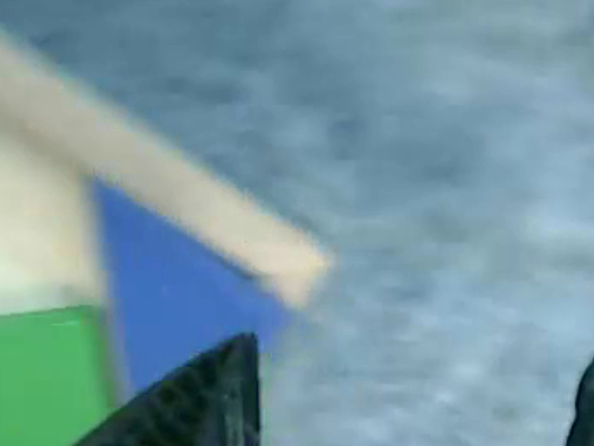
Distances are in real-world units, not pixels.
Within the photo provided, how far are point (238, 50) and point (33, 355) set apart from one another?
7.3cm

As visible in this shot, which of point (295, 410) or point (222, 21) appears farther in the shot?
point (295, 410)

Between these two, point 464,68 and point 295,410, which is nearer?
point 464,68

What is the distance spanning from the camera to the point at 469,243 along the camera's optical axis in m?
0.15

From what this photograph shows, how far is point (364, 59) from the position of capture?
0.15 meters

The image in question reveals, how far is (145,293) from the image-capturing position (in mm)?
153

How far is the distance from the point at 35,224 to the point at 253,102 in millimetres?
51

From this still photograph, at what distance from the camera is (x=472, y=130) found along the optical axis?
0.15 meters

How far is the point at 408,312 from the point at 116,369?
61 mm

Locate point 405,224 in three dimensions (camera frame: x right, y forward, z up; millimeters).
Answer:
(22, 154, 0)

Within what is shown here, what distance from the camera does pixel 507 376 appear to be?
0.529ft

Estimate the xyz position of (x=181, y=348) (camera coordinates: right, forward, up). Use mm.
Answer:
(-23, 156, -25)

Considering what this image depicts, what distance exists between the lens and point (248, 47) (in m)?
0.15

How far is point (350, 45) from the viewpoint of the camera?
5.72 inches

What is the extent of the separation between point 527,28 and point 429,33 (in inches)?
0.71

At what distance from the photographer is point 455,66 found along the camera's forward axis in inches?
5.71

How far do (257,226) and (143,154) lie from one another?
0.03 m

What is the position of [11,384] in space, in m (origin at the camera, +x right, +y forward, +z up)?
(-0.058, 0.160, -0.033)

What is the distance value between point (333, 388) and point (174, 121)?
65 mm

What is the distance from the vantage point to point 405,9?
0.469ft
